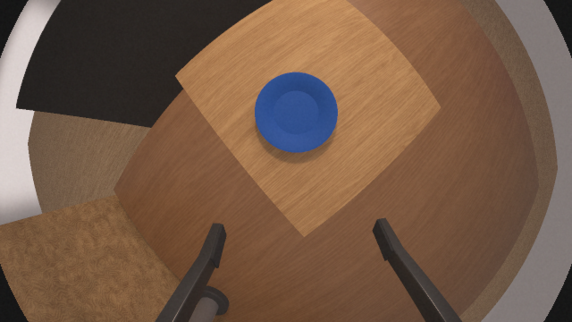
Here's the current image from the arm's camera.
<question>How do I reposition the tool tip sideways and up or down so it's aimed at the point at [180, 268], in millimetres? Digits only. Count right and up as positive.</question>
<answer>-257, -306</answer>
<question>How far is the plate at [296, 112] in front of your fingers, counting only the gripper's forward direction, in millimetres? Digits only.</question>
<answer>248</answer>
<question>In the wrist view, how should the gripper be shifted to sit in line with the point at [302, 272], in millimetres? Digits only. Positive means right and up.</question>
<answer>+25, -274</answer>
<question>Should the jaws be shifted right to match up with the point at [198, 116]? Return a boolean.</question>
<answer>False</answer>
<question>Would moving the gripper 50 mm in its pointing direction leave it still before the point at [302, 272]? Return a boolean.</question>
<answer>True</answer>
